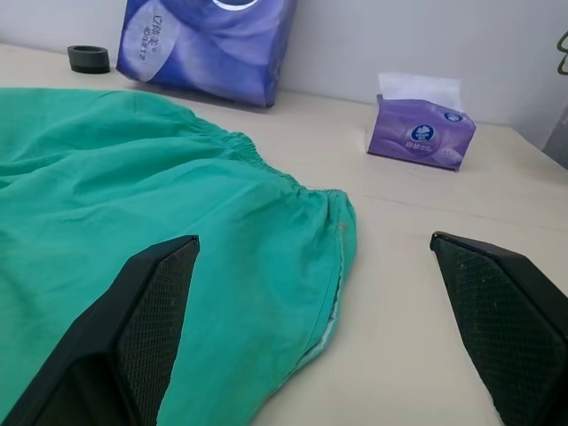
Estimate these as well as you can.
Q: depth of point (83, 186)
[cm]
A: around 26.8 cm
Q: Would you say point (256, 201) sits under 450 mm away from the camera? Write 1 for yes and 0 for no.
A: 1
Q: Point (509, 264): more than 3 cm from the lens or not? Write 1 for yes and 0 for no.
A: 1
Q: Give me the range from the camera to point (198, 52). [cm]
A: around 51.4 cm
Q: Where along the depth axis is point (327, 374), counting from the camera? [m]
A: around 0.174 m
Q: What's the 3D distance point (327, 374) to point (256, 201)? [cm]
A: around 12.3 cm
